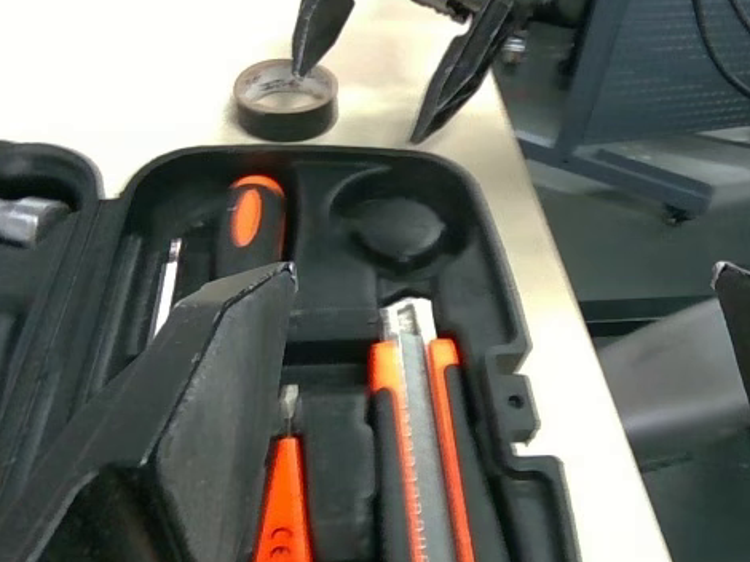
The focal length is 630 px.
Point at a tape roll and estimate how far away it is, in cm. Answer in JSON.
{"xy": [281, 106], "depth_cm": 30.7}
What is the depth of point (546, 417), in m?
0.221
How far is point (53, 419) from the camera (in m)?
0.176
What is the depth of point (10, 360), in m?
0.188
